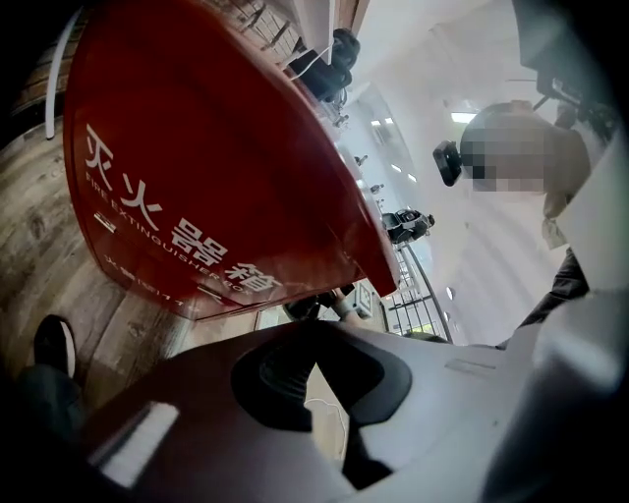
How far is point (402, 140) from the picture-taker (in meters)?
3.032

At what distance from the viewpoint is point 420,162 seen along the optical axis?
3105mm

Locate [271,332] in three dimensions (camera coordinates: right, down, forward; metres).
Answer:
(-0.026, 0.051, 0.083)

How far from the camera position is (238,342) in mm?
70

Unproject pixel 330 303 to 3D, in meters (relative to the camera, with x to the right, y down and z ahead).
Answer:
(0.028, 0.090, 0.241)

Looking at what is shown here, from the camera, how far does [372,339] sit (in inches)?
2.90

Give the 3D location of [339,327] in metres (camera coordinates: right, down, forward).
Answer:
(0.017, 0.053, 0.093)

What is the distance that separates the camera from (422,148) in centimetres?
284.7

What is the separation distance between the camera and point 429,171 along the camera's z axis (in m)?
3.092

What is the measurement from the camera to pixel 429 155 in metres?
2.843

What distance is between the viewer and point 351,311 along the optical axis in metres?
0.232

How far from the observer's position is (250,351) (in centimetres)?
6.3
